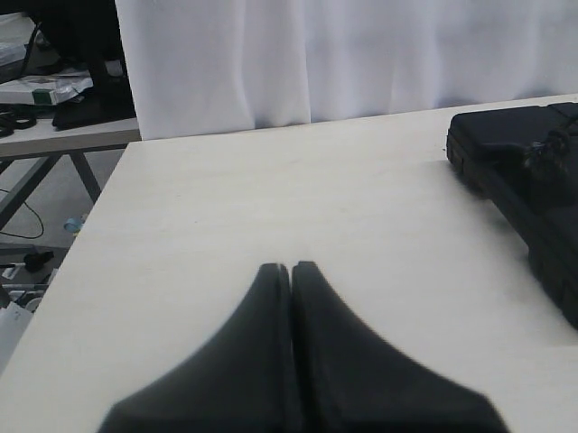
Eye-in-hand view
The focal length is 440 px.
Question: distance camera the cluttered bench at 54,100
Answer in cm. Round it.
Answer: 75 cm

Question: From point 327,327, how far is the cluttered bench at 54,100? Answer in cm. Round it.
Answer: 80 cm

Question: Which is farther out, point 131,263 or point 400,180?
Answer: point 400,180

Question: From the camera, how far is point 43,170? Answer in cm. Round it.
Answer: 112 cm

